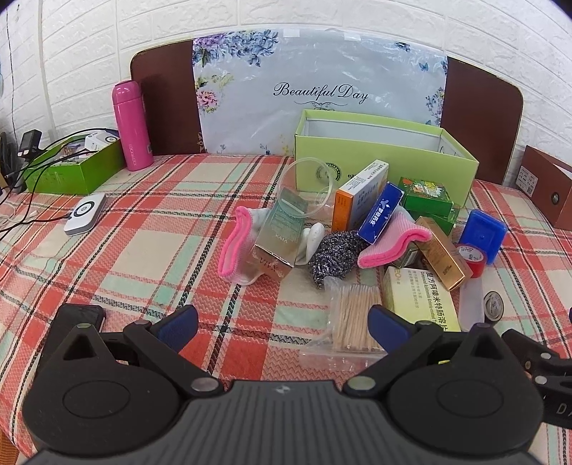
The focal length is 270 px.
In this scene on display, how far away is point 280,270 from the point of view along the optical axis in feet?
0.740

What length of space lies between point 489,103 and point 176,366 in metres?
0.624

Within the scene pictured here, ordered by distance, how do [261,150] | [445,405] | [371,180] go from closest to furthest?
[445,405] < [371,180] < [261,150]

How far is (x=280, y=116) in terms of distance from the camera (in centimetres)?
47.0

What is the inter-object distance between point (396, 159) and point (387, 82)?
0.625 feet

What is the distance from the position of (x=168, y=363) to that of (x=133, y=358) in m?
0.027

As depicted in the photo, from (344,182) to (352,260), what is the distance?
0.155 metres

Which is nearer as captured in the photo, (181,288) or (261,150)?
(181,288)

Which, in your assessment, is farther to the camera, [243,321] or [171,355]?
[243,321]

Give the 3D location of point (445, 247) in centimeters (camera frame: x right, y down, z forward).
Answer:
(16.3, 0.5, 22.9)

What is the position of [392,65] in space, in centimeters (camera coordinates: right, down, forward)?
(19.9, -31.6, 37.0)

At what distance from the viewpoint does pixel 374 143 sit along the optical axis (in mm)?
322

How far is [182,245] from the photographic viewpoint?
1.003 ft

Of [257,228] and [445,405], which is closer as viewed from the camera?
[445,405]

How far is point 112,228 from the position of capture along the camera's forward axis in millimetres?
331

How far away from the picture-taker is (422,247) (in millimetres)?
249

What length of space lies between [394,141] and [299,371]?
0.445 meters

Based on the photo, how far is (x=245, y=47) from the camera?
15.20 inches

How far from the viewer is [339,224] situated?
0.961 feet

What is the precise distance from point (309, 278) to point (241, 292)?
70mm

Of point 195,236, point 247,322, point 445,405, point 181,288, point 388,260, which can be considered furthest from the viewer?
point 195,236

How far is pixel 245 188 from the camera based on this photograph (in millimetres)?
400

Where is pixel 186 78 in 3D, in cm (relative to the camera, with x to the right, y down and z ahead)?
(-19.0, -32.8, 43.4)
